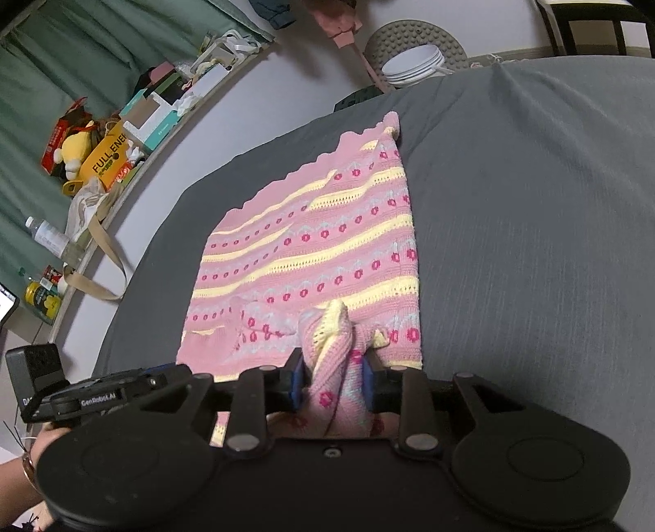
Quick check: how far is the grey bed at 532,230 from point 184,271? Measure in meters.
0.439 m
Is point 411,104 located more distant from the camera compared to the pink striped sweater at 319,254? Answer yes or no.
yes
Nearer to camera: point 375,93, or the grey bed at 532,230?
the grey bed at 532,230
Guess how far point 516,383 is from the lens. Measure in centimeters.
11.5 cm
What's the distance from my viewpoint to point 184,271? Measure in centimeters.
42.4 cm
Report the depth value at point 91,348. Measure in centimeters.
59.7 cm
